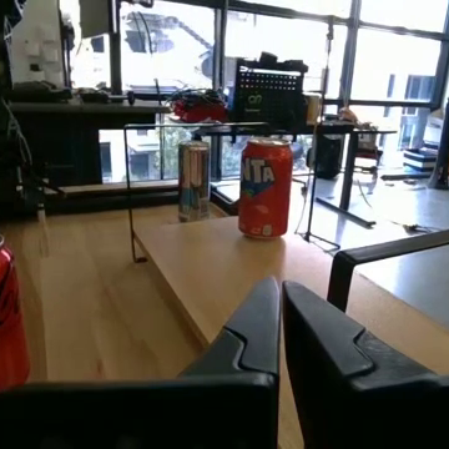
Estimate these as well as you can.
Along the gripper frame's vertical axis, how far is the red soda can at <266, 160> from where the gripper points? Down: 0.040 m.
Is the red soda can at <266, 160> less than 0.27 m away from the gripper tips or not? No.
